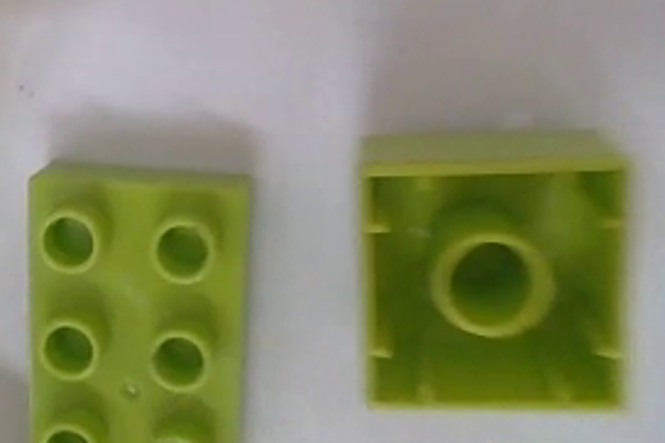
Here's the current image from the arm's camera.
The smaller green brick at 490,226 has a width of 3.0cm.
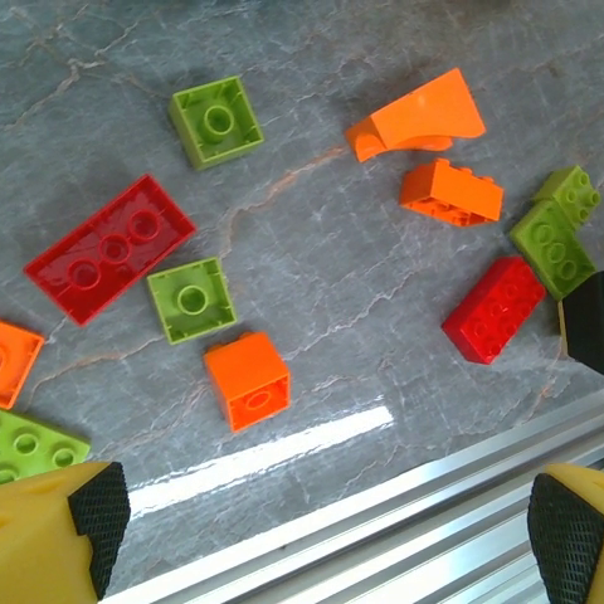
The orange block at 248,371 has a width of 3.2cm.
